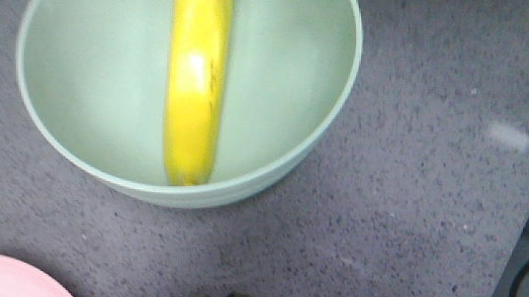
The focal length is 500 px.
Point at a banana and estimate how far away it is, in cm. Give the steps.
Pixel: (201, 12)
Edges: (166, 85), (222, 90)
Size in the image = √((222 − 166)² + (90 − 85)²) = 56 px
Real size ≈ 3.6 cm
Depth = focal length × real size ÷ size in the image = 500 × 3.6 ÷ 56 = 32.1 cm
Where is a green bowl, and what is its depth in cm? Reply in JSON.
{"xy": [91, 47], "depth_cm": 33.4}
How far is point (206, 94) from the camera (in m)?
0.318
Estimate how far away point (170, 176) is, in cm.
31.6
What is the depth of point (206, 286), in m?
0.322
